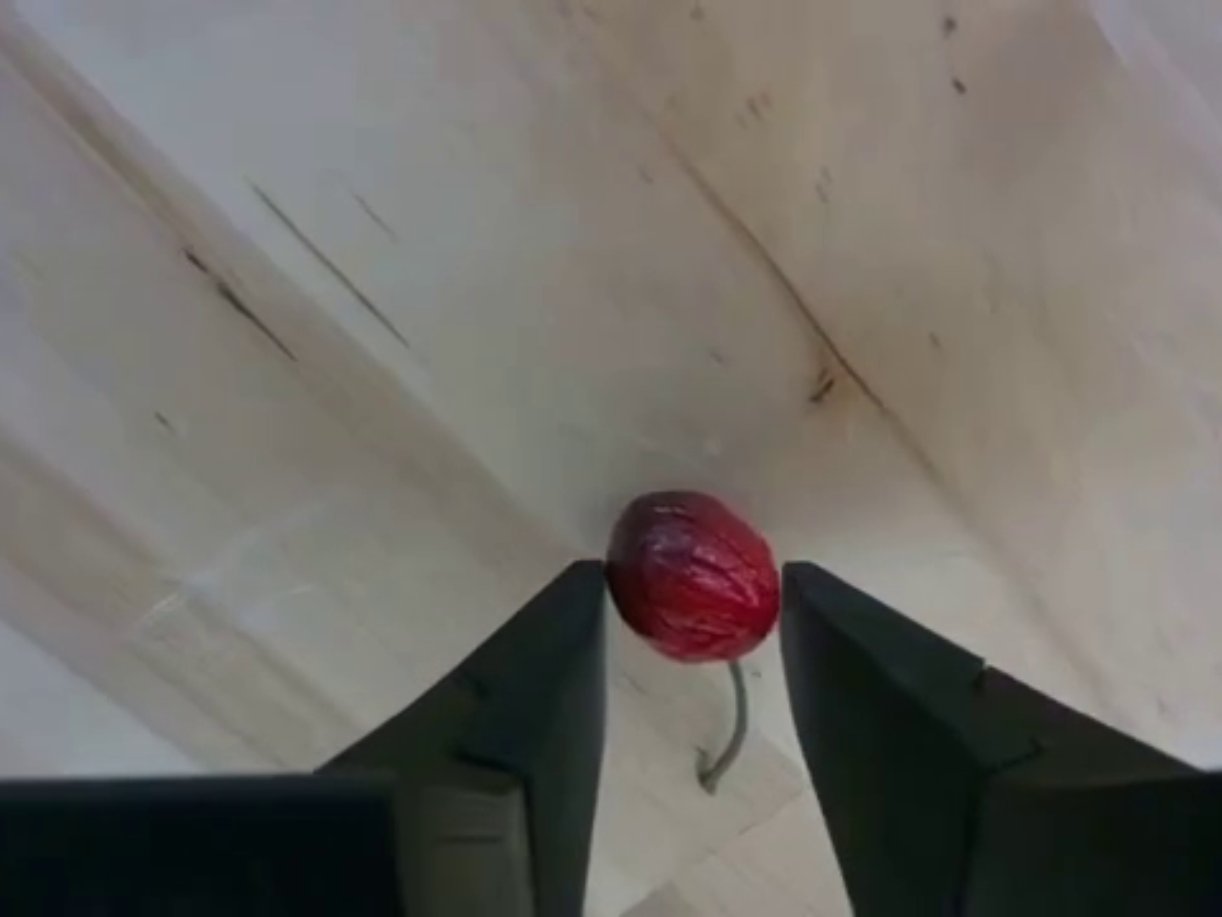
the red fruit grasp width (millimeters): 21
